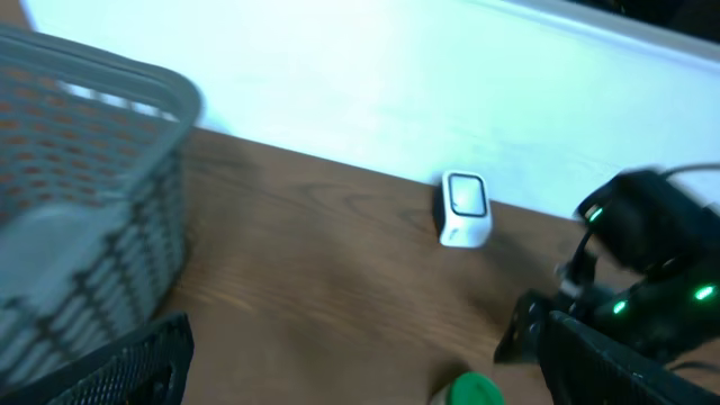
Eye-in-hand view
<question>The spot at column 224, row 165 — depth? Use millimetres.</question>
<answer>682 millimetres.</answer>
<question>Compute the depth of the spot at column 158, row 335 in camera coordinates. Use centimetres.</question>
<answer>8.3 centimetres.</answer>
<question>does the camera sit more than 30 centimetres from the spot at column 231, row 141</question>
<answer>Yep.</answer>
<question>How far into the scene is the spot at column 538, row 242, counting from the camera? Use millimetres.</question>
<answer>727 millimetres.</answer>
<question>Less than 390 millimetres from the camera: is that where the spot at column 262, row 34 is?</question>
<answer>Nope.</answer>
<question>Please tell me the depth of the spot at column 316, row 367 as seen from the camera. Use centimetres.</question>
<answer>48.1 centimetres.</answer>
